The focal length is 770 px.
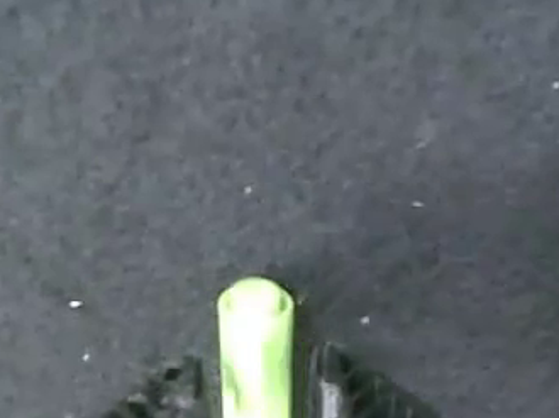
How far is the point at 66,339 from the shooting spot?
0.452ft

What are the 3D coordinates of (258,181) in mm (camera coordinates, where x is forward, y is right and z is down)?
(120, -3, -4)

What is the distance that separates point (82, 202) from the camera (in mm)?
125

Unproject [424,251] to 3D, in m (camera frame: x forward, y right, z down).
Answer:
(0.122, 0.023, 0.007)

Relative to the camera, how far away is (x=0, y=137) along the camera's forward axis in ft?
0.40

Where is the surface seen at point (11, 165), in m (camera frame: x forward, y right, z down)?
(0.123, -0.043, -0.007)

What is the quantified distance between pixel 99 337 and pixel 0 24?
2.17 inches

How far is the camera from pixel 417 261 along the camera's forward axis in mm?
123

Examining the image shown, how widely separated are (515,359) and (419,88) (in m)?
0.05

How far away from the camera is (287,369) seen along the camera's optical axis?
125 millimetres

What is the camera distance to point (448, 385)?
133 mm

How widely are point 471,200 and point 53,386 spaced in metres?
0.08

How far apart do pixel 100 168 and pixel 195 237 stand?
1.8 centimetres

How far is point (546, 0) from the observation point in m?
0.10

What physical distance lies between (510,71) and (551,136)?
12 millimetres

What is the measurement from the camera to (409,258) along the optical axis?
12.3 centimetres

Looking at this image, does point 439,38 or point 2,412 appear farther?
point 2,412

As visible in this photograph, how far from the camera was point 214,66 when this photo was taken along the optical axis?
0.371 ft

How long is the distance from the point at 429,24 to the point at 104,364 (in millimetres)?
82
